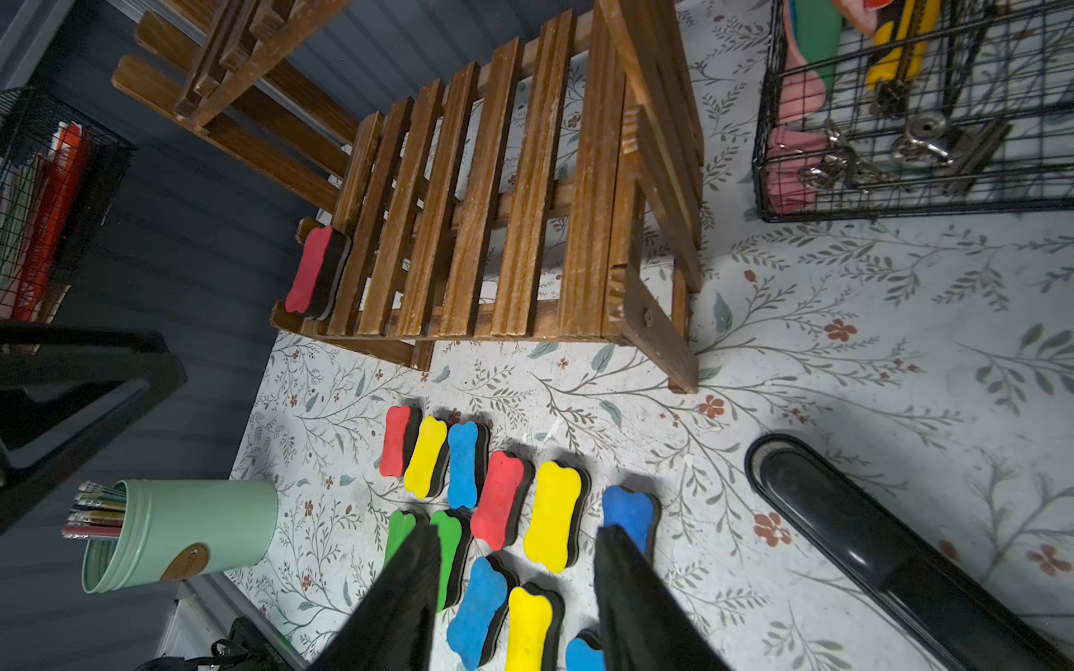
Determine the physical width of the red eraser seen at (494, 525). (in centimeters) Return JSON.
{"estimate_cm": 3.6}
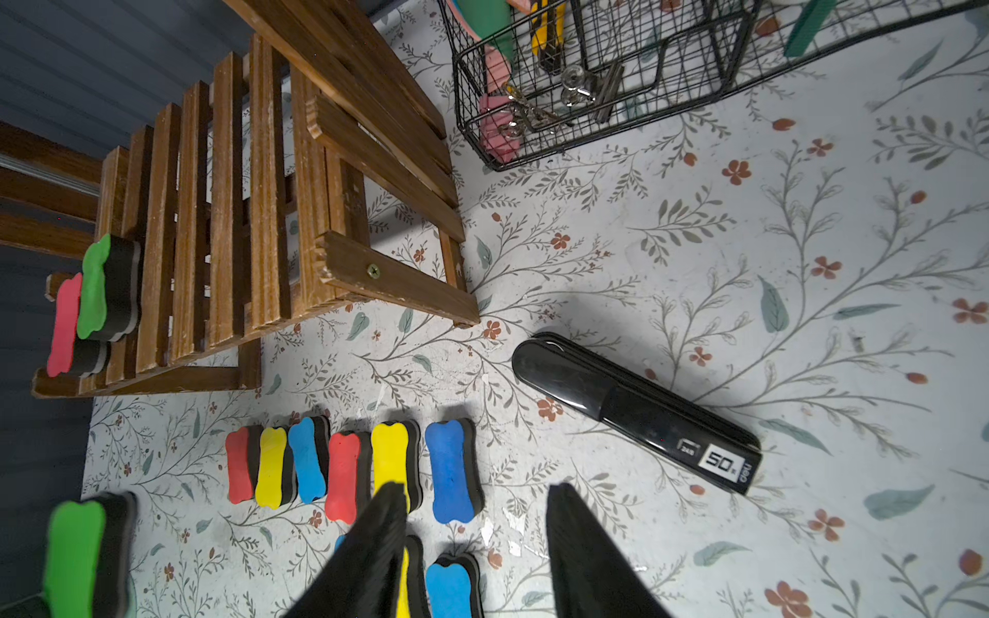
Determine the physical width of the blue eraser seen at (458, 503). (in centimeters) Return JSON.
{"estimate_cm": 3.5}
